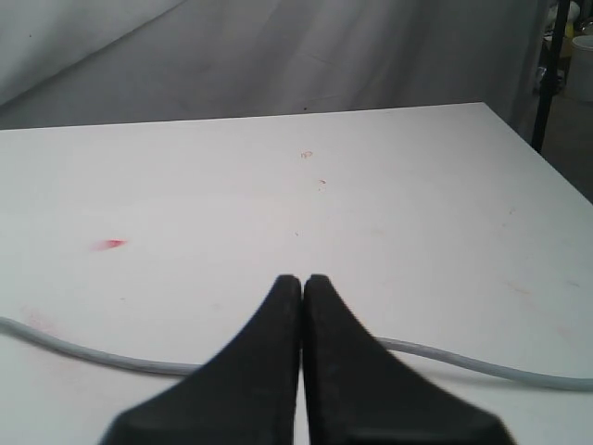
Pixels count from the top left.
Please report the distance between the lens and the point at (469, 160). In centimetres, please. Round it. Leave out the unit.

54

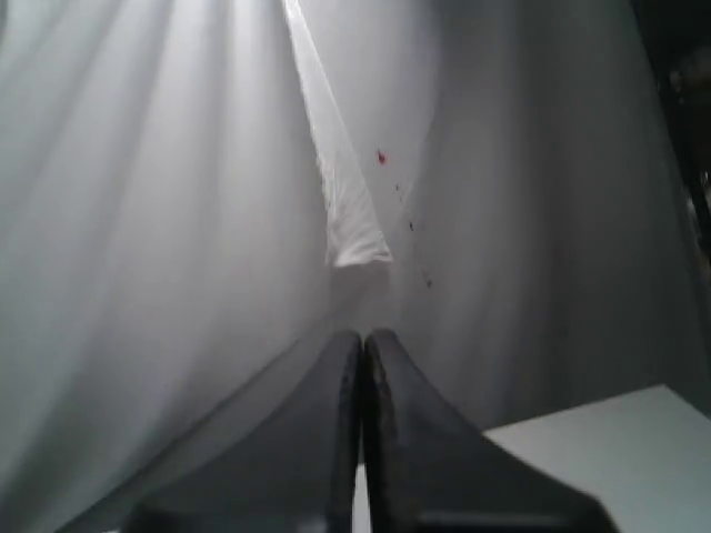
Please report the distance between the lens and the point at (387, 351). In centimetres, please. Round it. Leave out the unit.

11

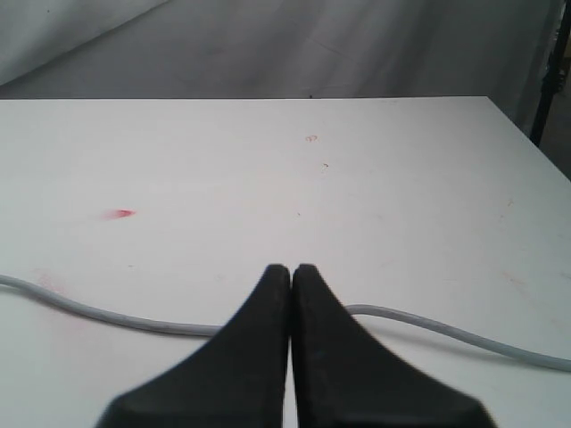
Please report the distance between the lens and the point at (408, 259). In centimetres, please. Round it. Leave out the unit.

38

